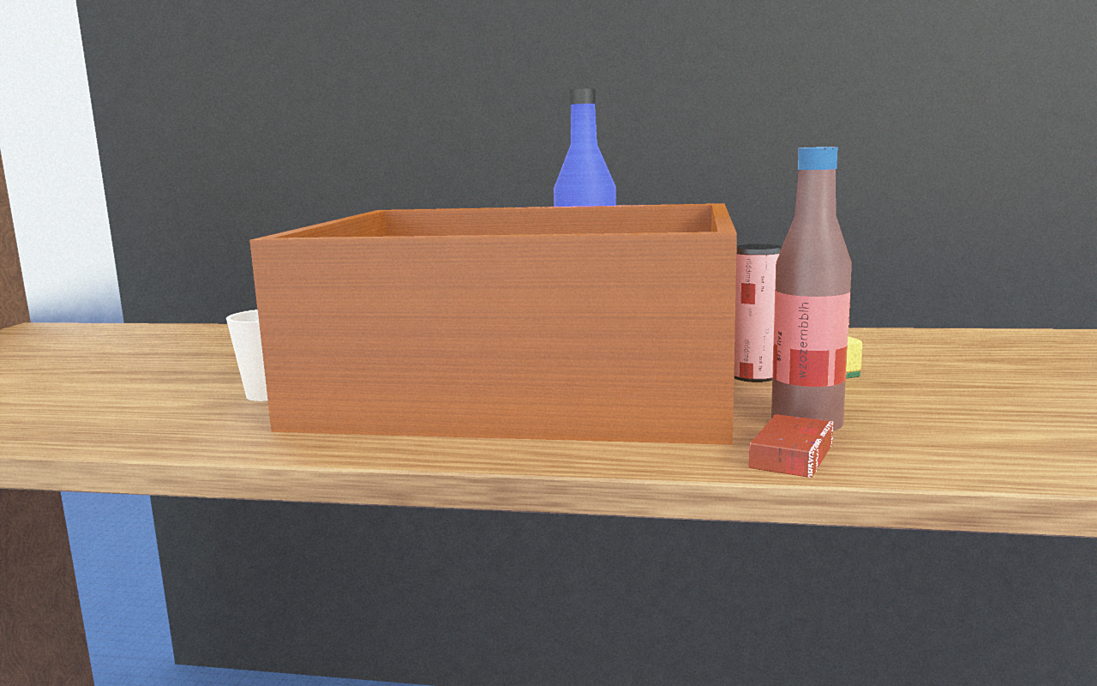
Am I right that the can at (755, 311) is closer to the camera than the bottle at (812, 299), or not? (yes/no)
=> No
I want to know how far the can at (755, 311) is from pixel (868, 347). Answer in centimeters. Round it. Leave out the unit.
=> 22
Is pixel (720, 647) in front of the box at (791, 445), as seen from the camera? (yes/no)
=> No
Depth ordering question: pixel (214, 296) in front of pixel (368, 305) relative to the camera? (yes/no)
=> No
